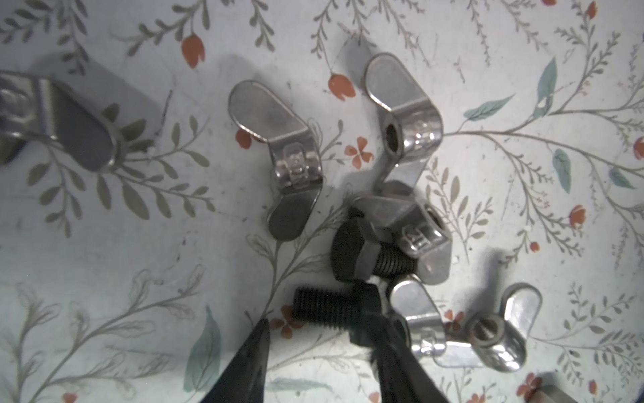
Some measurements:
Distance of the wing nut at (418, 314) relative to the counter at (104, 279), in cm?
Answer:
12.2 centimeters
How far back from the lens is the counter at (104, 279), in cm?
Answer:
8.5 centimeters
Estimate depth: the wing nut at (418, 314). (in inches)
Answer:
3.6 inches
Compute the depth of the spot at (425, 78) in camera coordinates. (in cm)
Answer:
10.0 centimeters
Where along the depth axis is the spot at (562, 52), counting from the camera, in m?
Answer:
0.112 meters
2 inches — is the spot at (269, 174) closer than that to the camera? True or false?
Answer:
False
